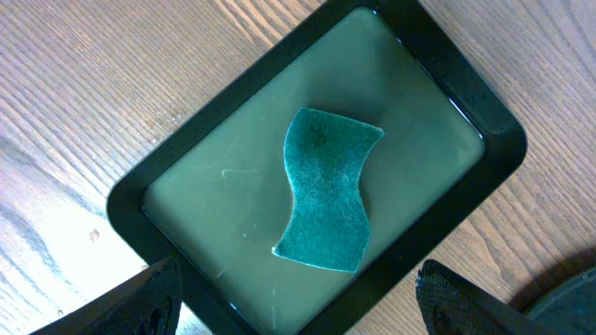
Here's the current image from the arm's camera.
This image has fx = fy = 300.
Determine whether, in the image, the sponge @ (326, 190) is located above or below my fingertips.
In the image, the sponge @ (326, 190) is above the fingertips.
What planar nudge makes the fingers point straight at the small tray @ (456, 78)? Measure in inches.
To line the gripper up with the small tray @ (456, 78), it should move 5.0 inches to the right and 1.2 inches up.
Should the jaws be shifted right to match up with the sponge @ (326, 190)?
yes
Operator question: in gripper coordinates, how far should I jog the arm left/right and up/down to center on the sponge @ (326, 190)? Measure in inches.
The sideways and vertical offset from the gripper's axis to the sponge @ (326, 190) is 0.8 inches to the right and 1.6 inches down.
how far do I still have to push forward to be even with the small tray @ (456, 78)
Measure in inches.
To be level with the small tray @ (456, 78), the gripper must still advance 7.1 inches.
